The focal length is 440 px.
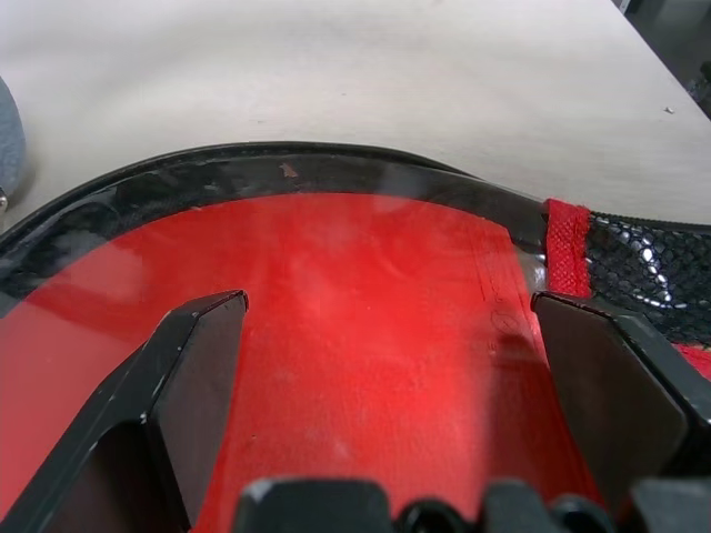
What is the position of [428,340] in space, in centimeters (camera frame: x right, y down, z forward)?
(1.8, 1.8, 10.7)

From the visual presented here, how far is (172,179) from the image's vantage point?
140 mm

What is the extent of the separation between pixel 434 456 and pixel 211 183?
0.105 m

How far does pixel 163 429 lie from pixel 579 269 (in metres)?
0.105

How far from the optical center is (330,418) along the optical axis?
9.6cm

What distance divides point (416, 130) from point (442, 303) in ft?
0.387

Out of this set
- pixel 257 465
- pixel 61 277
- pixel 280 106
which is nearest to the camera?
pixel 257 465

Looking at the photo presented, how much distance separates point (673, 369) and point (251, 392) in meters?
0.080

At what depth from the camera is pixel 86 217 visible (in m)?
0.130

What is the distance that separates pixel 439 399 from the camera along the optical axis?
9.8 centimetres

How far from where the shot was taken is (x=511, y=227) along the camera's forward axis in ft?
0.423

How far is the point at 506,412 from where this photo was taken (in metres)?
0.096

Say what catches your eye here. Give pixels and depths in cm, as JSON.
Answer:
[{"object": "red fabric", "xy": [367, 289], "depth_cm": 11.7}]

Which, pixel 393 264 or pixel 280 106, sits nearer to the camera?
pixel 393 264

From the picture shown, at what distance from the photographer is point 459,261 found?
4.88 inches

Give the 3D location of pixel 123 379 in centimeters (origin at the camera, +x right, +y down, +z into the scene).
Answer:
(-3.4, 1.6, 6.4)

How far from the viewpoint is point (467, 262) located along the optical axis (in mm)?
123

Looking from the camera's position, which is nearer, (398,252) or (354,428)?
(354,428)
